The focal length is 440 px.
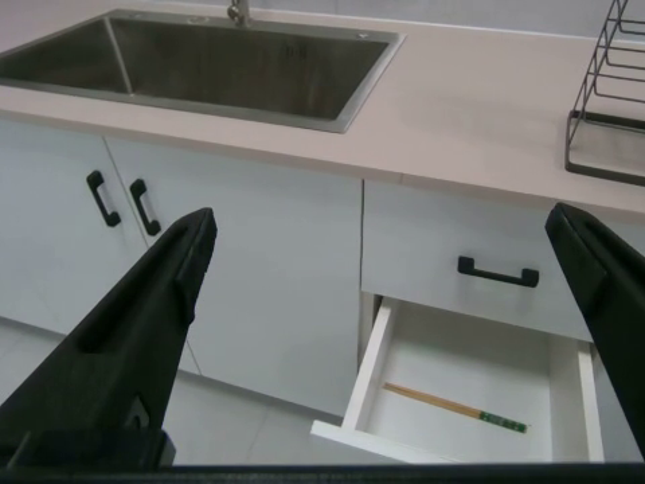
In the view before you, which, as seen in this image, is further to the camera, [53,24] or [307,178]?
[53,24]

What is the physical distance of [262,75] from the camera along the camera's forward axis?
974mm

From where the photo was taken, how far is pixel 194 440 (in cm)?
103.5

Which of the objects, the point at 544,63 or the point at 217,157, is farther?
the point at 544,63

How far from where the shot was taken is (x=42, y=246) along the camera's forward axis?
0.91 meters

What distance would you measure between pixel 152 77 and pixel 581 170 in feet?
3.11

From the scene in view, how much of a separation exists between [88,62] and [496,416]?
107.2 centimetres

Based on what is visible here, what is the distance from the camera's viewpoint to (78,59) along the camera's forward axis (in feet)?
3.17

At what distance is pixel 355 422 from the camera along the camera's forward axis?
58.2 centimetres

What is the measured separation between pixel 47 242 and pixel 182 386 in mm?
468

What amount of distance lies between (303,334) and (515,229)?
43.1cm

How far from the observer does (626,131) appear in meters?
0.57

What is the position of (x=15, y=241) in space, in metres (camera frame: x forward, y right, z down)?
(0.928, -0.611, -0.001)

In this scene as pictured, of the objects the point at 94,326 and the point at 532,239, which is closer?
the point at 94,326

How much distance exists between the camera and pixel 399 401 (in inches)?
28.82

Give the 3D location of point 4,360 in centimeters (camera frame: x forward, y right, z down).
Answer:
(121.1, -82.8, 31.2)

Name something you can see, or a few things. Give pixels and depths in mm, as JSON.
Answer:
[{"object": "wooden chopstick", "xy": [454, 406], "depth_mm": 722}, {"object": "pulled-out drawer", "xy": [368, 383], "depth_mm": 624}]

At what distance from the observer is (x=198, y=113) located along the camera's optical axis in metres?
0.64
